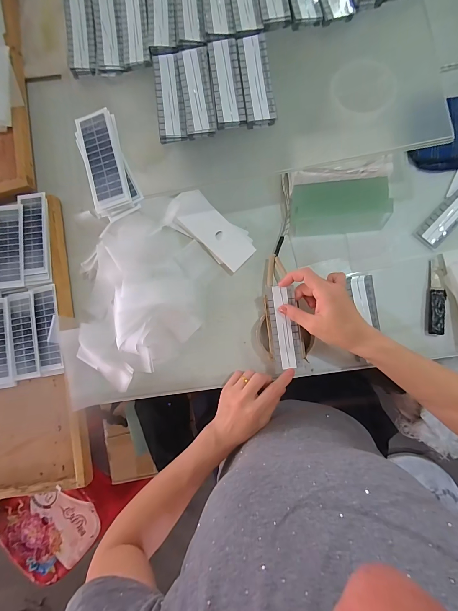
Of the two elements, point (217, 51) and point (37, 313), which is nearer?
point (217, 51)

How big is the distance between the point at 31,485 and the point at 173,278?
1.361 ft

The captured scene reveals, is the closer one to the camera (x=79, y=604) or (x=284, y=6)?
(x=79, y=604)

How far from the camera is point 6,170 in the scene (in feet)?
1.736

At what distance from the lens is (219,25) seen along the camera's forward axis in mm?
400

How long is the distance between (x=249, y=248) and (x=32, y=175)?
0.431m

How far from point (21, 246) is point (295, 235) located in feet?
1.555

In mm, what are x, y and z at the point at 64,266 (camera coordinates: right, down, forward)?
(-294, -69, 492)

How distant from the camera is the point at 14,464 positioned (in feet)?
1.614

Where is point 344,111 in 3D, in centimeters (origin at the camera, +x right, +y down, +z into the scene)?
(16.4, -27.6, 39.4)

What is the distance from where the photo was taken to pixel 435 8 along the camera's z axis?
491 mm

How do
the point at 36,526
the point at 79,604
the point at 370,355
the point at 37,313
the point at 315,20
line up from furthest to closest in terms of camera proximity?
the point at 36,526 > the point at 37,313 > the point at 315,20 > the point at 370,355 > the point at 79,604

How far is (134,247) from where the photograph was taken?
448 millimetres

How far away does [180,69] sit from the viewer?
15.88 inches

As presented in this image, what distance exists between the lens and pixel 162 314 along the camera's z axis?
1.472 ft

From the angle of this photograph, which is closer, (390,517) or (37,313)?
(390,517)

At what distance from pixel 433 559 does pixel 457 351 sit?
0.327 metres

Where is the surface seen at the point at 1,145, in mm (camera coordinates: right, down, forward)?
(-448, -314, 543)

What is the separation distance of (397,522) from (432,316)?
316 millimetres

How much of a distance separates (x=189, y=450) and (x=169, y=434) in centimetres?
33.7

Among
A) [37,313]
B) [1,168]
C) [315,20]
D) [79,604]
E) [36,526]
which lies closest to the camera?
[79,604]

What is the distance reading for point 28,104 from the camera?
0.547m

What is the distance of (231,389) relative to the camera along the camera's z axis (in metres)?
0.409
